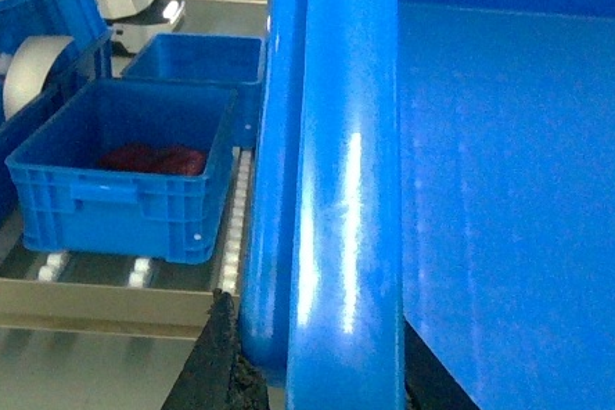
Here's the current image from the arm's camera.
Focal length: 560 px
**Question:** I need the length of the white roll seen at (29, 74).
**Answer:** Somewhere around 18.8 centimetres.

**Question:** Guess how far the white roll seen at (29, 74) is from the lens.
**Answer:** It's 117.0 centimetres away.

